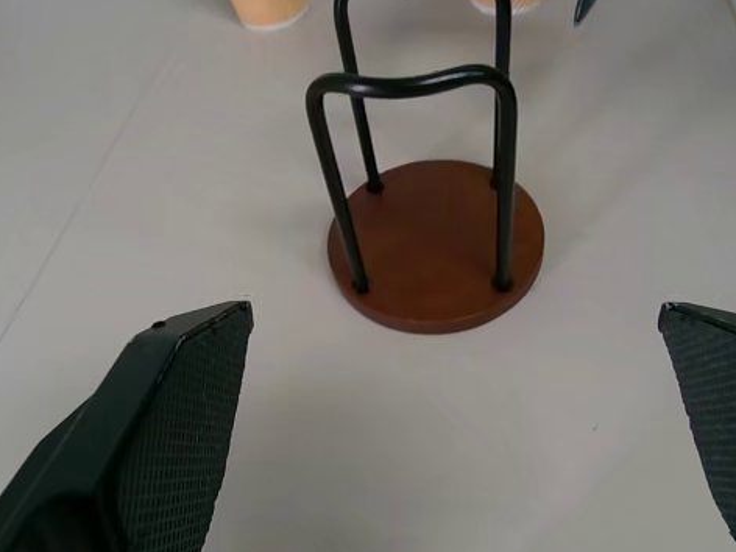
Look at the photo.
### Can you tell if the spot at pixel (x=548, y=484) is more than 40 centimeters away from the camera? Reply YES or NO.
NO

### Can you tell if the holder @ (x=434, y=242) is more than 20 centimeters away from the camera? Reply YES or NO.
YES

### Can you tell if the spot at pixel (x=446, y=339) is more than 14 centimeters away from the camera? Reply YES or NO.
YES

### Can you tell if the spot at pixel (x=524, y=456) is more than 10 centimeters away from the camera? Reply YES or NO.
YES

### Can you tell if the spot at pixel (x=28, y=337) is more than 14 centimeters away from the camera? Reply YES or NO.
YES

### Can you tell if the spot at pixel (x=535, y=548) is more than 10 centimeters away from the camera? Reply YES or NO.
YES

